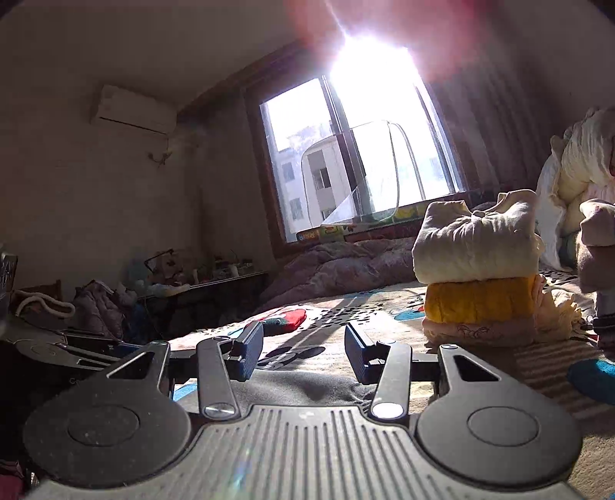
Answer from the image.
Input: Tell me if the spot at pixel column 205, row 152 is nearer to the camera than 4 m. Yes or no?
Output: Yes
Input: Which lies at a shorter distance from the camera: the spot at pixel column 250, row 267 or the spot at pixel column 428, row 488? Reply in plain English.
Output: The spot at pixel column 428, row 488, I think.
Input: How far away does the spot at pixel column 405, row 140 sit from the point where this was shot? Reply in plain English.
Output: Its depth is about 1.69 m.
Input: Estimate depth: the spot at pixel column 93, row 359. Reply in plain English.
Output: I'd say 0.16 m.
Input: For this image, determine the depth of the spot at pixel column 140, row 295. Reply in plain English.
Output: 1.54 m.
